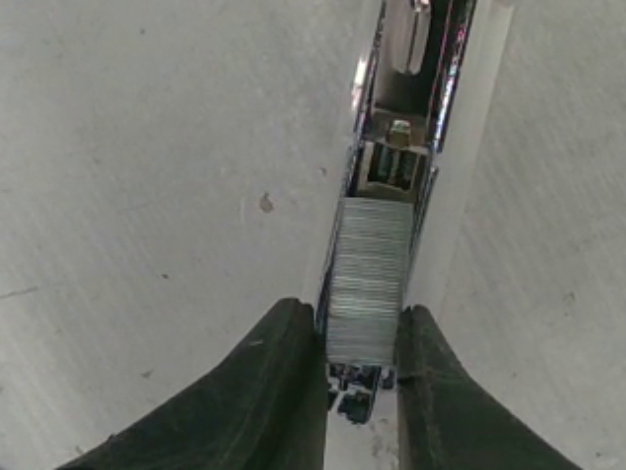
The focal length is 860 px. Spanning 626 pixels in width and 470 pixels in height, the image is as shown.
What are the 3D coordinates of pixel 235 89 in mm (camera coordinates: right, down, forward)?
(-16, -32, 188)

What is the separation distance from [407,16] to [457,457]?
8.4 centimetres

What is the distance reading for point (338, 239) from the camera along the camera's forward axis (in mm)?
153

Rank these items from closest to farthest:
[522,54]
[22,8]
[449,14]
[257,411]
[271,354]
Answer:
1. [257,411]
2. [271,354]
3. [449,14]
4. [522,54]
5. [22,8]

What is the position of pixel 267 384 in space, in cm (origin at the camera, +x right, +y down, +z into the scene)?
(-0.5, 1.8, 10.3)

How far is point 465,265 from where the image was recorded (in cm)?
18.6

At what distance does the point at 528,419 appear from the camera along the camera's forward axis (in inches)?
7.47

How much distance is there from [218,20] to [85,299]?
72mm

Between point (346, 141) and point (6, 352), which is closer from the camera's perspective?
point (346, 141)

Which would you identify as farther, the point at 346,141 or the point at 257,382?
the point at 346,141

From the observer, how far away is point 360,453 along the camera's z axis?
7.88 inches

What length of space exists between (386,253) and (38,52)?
0.097 m

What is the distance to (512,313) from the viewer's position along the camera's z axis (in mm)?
186

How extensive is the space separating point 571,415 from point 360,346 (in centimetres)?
6.5

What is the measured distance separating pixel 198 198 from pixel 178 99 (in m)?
0.022

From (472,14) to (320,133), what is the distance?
0.048 m

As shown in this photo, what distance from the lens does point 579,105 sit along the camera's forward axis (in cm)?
17.3

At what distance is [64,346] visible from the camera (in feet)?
0.691

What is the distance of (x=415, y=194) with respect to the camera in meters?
0.154

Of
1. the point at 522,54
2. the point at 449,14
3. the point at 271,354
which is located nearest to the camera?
the point at 271,354

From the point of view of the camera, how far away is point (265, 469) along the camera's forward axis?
0.268ft

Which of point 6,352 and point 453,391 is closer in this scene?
point 453,391

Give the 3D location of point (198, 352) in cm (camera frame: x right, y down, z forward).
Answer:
(-2.6, 2.7, 20.3)
